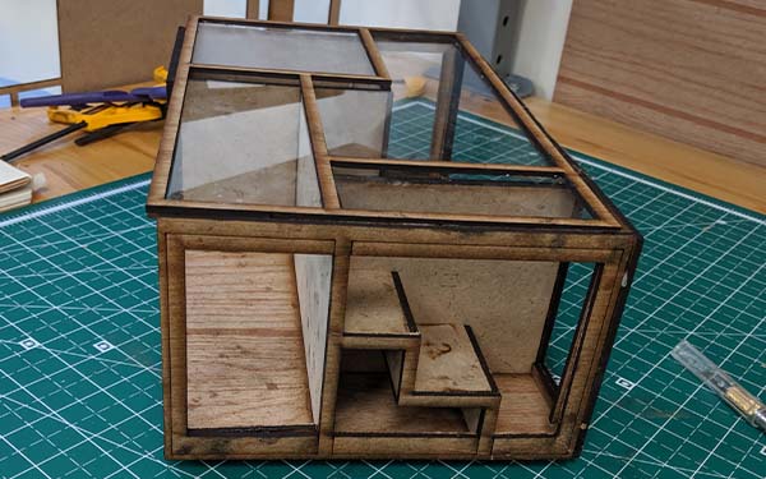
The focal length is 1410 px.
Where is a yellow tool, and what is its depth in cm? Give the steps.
Position in the image: (105, 115)
Opposite edges: (49, 118), (161, 113)
Apparent size = √((161 − 49)² + (118 − 113)²) = 112 px
True size ≈ 6.8 cm
Depth = focal length × true size ÷ apparent size = 1410 × 6.8 ÷ 112 = 85.6 cm
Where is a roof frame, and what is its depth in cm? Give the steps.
Position in the image: (327, 162)
Opposite edges: (170, 109), (626, 220)
Apparent size = √((626 − 170)² + (220 − 109)²) = 469 px
True size ≈ 19.9 cm
Depth = focal length × true size ÷ apparent size = 1410 × 19.9 ÷ 469 = 59.8 cm
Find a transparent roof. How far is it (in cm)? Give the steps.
Position in the image: (355, 128)
Opposite edges: (187, 101), (581, 185)
Apparent size = √((581 − 187)² + (185 − 101)²) = 403 px
True size ≈ 18.2 cm
Depth = focal length × true size ÷ apparent size = 1410 × 18.2 ÷ 403 = 63.7 cm
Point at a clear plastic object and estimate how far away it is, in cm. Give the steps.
Position in the image: (721, 383)
Opposite edges: (675, 346), (765, 422)
Apparent size = √((765 − 675)² + (422 − 346)²) = 118 px
True size ≈ 5.5 cm
Depth = focal length × true size ÷ apparent size = 1410 × 5.5 ÷ 118 = 65.7 cm
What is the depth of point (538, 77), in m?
1.062
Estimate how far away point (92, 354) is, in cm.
64.0
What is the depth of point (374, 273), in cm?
61.6
